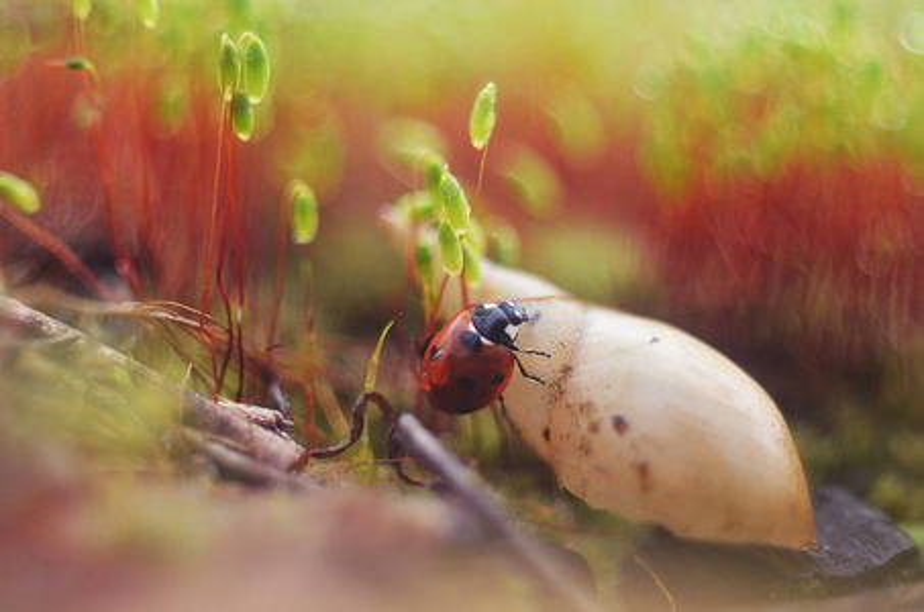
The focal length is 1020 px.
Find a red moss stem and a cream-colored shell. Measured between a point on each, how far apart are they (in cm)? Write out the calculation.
Red moss stem: pixel (211, 241), depth ≈ 5.5 cm
Cream-colored shell: pixel (651, 421), depth ≈ 4.9 cm
Offset across the image ≈ 2.5 cm
Depth offset = 5.5 - 4.9 = 0.6 cm
Distance = √(offset across the image² + depth offset²) = √(2.5² + 0.6²) = 2.6 cm
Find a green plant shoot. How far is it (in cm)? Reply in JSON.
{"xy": [376, 362], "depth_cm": 5.4}
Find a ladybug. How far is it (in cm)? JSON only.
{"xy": [474, 358], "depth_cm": 5.3}
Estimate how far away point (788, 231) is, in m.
0.076
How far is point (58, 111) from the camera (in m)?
0.076
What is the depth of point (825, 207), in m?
0.076
